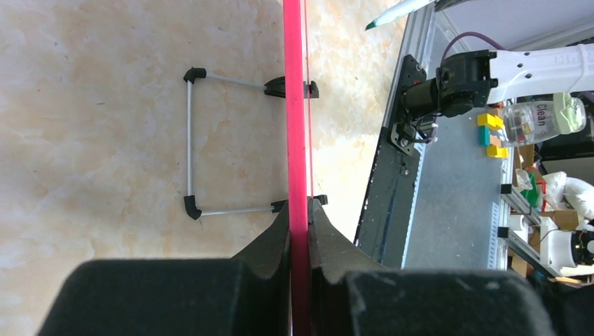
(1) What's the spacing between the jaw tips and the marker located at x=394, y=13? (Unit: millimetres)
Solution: 142 millimetres
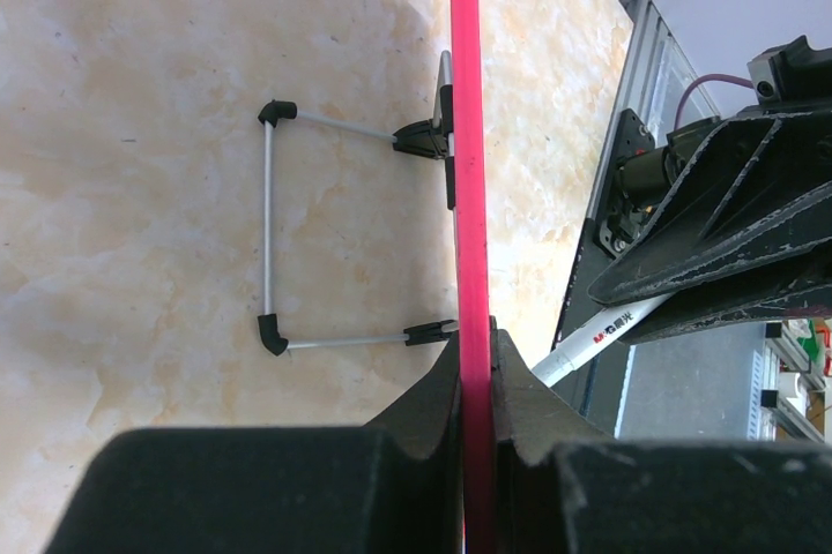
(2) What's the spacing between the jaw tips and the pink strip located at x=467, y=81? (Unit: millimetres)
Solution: 74 millimetres
